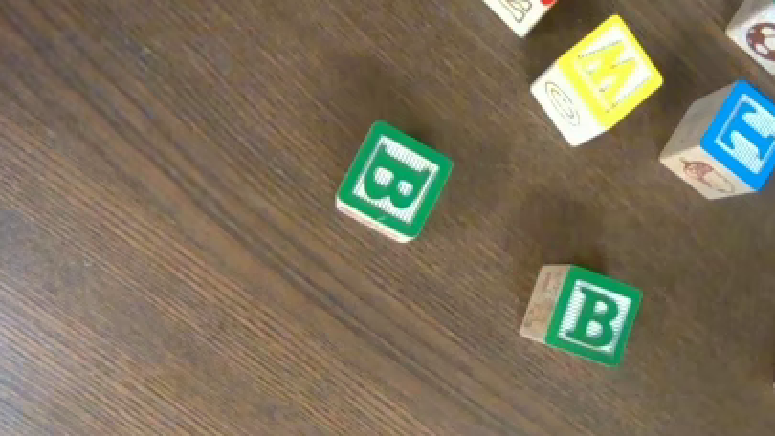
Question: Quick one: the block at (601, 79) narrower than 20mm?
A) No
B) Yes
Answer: A

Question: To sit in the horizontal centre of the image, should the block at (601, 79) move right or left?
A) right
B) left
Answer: B

